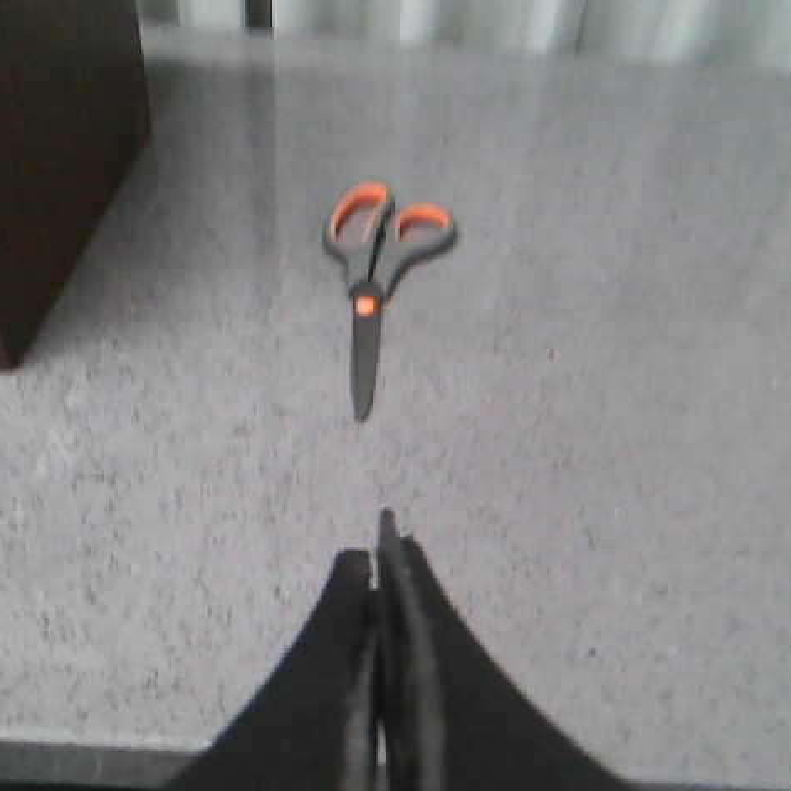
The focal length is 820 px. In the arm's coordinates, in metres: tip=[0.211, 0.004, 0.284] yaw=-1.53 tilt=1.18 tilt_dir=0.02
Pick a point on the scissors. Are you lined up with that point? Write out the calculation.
Scissors: pixel (382, 247)
Spot straight below the gripper: below the picture
Offset right in the picture ≈ 0.011 m
Offset up in the picture ≈ 0.349 m
Picture right, in the arm's axes = (cos(yaw), sin(yaw)) = (cos(-1.53), sin(-1.53)) = (0.041, -0.999)
Picture up, in the arm's axes = (-sin(yaw), cos(yaw)) = (0.999, 0.041)
Move = offset right * picture right + offset up * picture up = 0.011 * (0.041, -0.999) + 0.349 * (0.999, 0.041) = (0.349, 0.003) m
Target = tip + move = (0.211, 0.004) + (0.349, 0.003) = (0.560, 0.007) m
Length of the move = sqrt(0.349^2 + 0.003^2) = 0.349 m
Lined up (within 0.02 m)? 0.349 >= 0.02, so no
